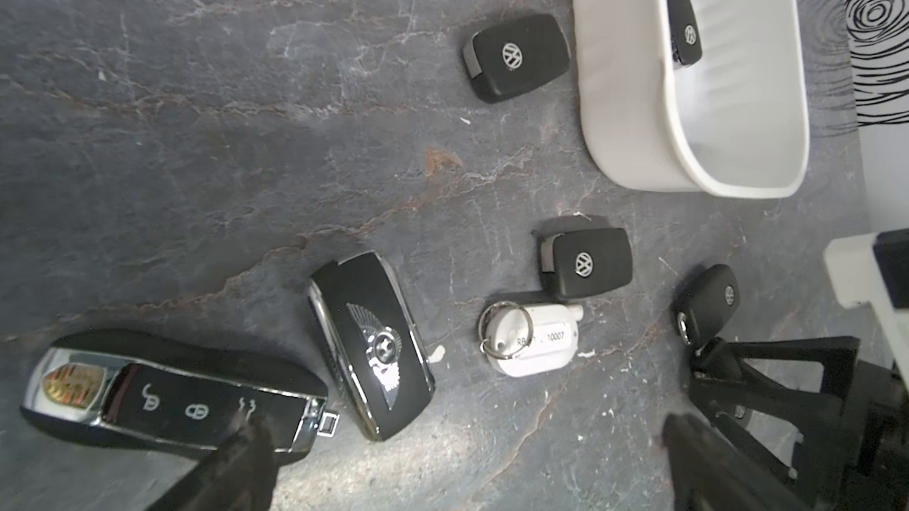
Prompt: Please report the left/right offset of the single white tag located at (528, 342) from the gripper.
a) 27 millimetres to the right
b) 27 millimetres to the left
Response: a

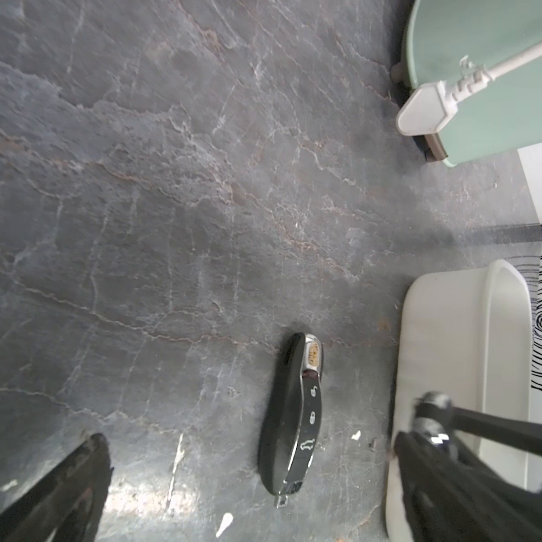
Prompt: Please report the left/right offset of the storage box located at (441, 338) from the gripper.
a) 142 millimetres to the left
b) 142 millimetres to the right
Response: b

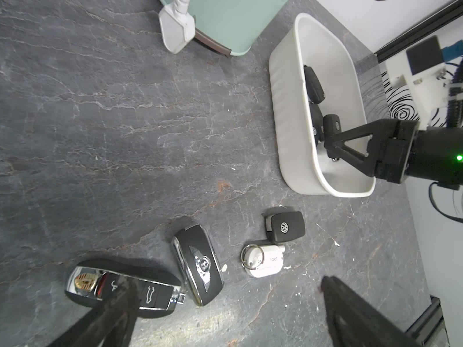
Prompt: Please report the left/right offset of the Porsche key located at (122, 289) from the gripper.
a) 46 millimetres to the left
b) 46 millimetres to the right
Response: a

